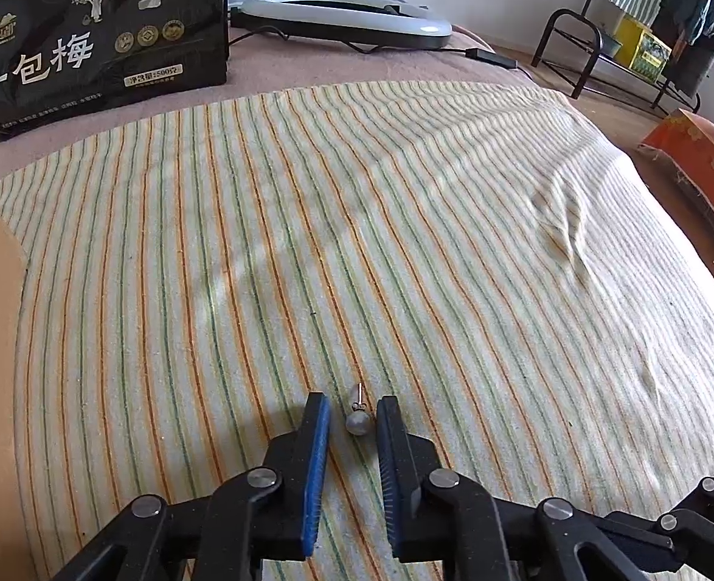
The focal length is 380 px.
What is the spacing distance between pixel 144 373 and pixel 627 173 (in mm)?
386

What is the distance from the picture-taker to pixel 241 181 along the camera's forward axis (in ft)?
0.580

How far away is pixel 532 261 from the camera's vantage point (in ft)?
0.588

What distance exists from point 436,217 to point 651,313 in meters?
0.149

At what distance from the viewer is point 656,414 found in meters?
0.138

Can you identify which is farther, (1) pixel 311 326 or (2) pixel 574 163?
(2) pixel 574 163

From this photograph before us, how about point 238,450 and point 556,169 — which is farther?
point 556,169

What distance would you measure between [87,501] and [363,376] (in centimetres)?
11.1

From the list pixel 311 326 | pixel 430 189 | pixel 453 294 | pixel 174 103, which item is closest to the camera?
pixel 311 326

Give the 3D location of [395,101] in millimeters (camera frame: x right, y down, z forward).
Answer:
(28, -139, 249)

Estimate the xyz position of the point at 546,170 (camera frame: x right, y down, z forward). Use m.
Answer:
(0.133, -0.086, 0.230)

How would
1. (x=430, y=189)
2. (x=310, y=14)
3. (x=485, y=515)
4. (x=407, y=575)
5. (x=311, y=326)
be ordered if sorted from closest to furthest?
(x=485, y=515) < (x=407, y=575) < (x=311, y=326) < (x=430, y=189) < (x=310, y=14)

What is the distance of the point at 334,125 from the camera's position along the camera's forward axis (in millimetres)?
218

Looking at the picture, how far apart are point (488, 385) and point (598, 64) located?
2.397 meters

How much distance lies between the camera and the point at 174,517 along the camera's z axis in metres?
0.056

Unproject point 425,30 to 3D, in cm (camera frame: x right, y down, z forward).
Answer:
(7.2, -27.2, 31.9)

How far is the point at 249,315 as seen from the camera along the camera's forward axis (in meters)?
0.137

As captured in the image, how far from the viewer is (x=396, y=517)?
0.067m

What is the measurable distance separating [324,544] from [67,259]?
0.536 ft

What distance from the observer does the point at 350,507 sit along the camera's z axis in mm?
105

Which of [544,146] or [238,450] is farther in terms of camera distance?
[544,146]

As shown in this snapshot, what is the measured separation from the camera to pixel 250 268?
149 millimetres

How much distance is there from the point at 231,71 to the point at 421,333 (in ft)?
0.873
